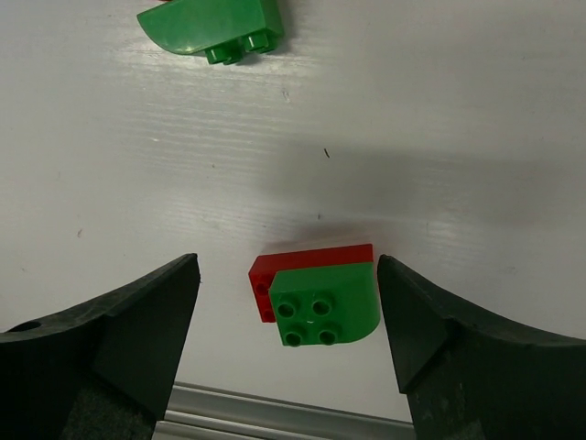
Question: How far apart are point (264, 269) and point (470, 197) in real space, point to point?
Answer: 10.6 cm

Question: How far apart are point (78, 390) and point (285, 209) in real space, point to point?
Answer: 12.8 cm

Question: How far apart are point (150, 385) and point (503, 266) in real space, point to point?
Answer: 16.7 cm

Question: In terms of distance from the camera, does point (150, 385) exceed point (470, 197)? Write 1 for yes and 0 for no.
Answer: 0

Question: Distance from camera to point (503, 266) minus distance to point (78, 390): what is it?
Answer: 10.9 cm

Question: How far off is point (239, 126) from whoever took this picture?
Answer: 17.4 cm

Question: depth from camera for point (264, 269)
Answer: 18.3 cm

Question: At what distance from the camera does point (285, 209) appear?
Answer: 18.7 cm

